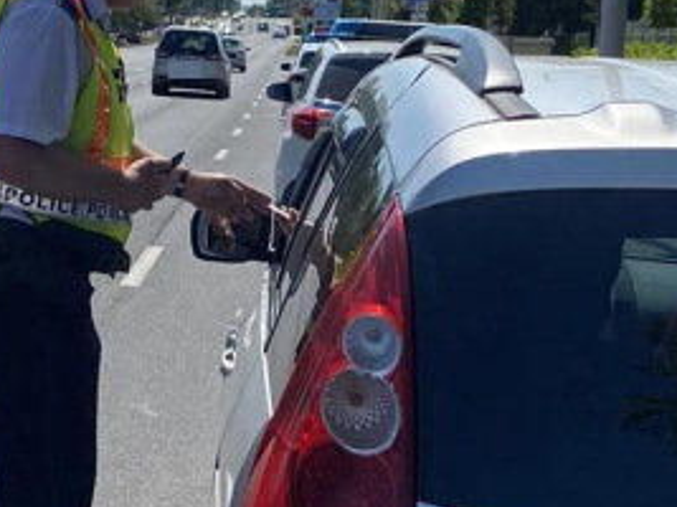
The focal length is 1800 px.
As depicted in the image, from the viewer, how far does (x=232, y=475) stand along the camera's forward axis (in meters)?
2.82

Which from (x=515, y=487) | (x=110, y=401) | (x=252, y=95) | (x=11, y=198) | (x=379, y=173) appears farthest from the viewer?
(x=252, y=95)

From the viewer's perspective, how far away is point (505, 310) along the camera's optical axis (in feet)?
7.82

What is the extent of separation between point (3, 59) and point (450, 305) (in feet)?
5.49

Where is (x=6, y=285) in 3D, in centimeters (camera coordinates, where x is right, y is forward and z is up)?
(-71, 383, -7)

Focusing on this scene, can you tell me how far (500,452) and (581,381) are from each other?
0.14m

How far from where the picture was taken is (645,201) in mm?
2391

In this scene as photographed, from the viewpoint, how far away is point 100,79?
12.9ft

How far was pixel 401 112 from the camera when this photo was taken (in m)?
3.19

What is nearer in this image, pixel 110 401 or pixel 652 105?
pixel 652 105

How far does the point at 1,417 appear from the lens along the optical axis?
12.8 ft

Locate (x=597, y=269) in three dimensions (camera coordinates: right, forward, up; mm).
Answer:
(339, 2402, -22)

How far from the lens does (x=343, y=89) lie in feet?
49.2

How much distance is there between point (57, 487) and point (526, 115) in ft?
5.78

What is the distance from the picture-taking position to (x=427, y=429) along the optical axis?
7.71 ft

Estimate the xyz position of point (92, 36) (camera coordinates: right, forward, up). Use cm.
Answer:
(-54, 392, 47)

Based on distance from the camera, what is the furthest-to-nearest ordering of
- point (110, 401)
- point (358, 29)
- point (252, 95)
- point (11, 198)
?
point (252, 95), point (358, 29), point (110, 401), point (11, 198)

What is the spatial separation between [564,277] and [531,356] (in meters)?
0.12

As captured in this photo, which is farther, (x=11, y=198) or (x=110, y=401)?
(x=110, y=401)

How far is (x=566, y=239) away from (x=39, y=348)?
5.77 ft

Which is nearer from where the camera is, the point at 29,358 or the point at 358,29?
the point at 29,358

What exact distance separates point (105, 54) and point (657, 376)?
1954 millimetres

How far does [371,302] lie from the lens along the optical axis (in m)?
2.44
